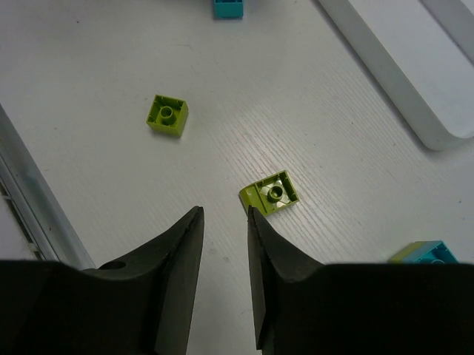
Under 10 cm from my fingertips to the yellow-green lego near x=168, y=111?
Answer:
no
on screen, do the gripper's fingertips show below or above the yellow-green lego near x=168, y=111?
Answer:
below
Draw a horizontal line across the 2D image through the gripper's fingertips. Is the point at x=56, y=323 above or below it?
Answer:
below
